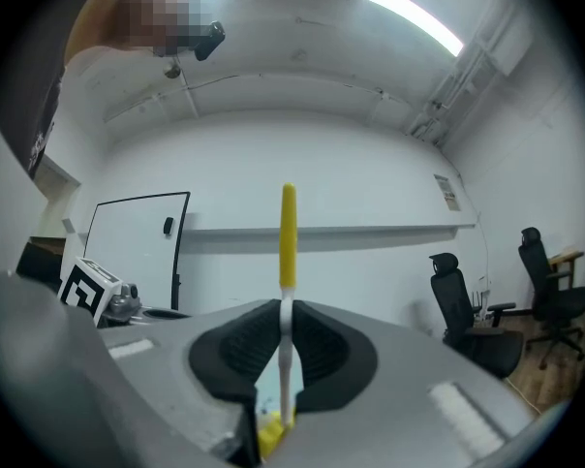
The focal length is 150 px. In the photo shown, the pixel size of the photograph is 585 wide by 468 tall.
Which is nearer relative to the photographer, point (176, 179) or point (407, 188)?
point (176, 179)

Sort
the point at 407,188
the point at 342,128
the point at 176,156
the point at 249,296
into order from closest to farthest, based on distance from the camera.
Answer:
the point at 249,296 < the point at 176,156 < the point at 407,188 < the point at 342,128

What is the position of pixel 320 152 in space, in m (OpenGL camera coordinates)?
(0.290, 0.837, -1.364)

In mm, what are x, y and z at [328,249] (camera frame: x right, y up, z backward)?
(314, -135, -1239)

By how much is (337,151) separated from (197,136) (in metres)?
1.632

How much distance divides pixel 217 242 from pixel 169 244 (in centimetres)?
40.2

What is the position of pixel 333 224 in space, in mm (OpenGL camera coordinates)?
(325, 75, -1126)

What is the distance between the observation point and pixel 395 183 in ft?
4.465

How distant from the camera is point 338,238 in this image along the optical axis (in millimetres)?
1278

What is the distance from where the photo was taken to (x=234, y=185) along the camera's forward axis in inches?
44.81

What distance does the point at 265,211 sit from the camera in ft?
3.593

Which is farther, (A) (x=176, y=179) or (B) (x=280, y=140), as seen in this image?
(B) (x=280, y=140)

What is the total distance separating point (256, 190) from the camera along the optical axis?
114.3 cm

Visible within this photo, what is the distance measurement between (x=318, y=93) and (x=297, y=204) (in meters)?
1.582

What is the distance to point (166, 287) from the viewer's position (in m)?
0.715

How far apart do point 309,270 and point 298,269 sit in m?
0.087

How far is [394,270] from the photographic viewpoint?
4.056ft

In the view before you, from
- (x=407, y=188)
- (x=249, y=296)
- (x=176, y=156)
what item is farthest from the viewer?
(x=407, y=188)

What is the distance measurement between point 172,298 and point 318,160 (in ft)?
5.343

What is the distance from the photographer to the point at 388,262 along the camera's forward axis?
1258 mm

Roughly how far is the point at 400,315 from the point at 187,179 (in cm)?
236.0

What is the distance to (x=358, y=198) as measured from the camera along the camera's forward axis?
123.5 centimetres

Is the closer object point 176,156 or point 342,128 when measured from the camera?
point 176,156
